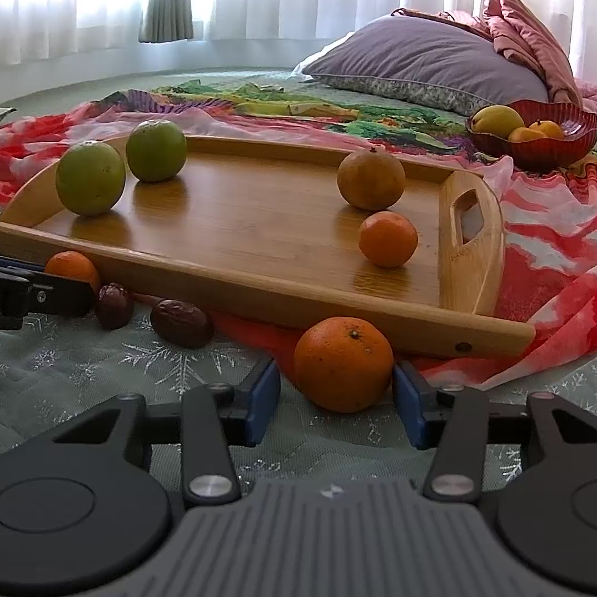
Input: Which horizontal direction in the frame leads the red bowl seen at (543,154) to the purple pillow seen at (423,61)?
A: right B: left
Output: B
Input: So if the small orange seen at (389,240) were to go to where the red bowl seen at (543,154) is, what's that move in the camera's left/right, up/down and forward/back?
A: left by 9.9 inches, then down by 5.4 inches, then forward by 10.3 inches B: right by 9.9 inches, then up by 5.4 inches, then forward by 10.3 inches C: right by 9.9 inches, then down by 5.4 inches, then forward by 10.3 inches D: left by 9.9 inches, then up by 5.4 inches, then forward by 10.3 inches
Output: B
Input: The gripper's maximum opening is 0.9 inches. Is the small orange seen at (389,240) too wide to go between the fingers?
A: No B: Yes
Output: B
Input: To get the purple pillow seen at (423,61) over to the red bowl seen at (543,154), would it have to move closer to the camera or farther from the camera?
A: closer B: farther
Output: A
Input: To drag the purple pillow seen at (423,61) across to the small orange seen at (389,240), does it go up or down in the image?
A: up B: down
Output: B
